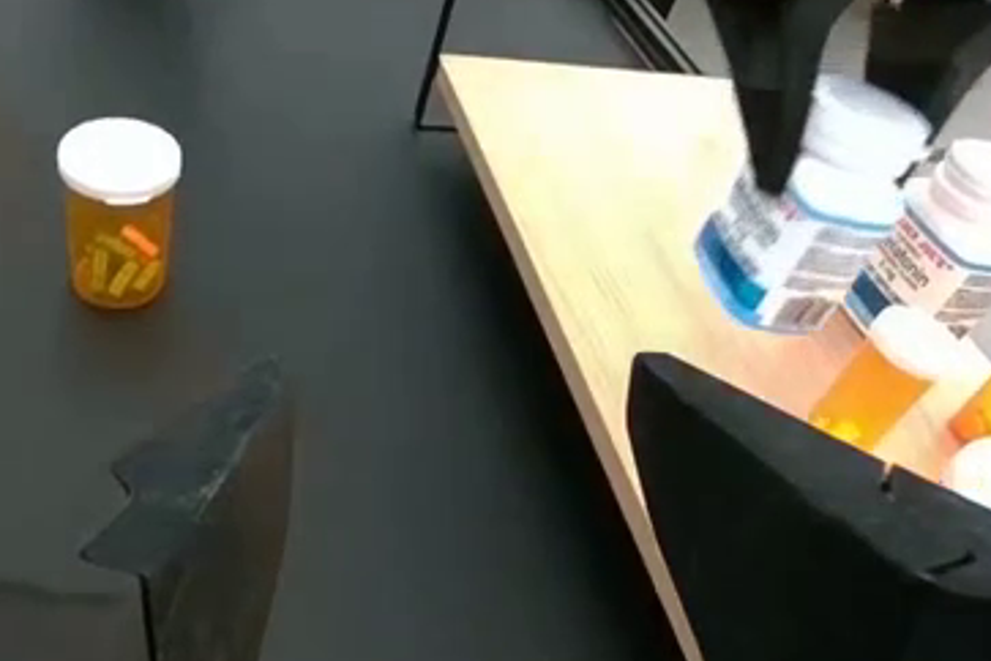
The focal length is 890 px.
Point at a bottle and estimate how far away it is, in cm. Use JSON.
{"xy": [787, 244], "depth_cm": 29.6}
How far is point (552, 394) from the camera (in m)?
0.376
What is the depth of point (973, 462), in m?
0.238
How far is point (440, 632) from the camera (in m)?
0.287
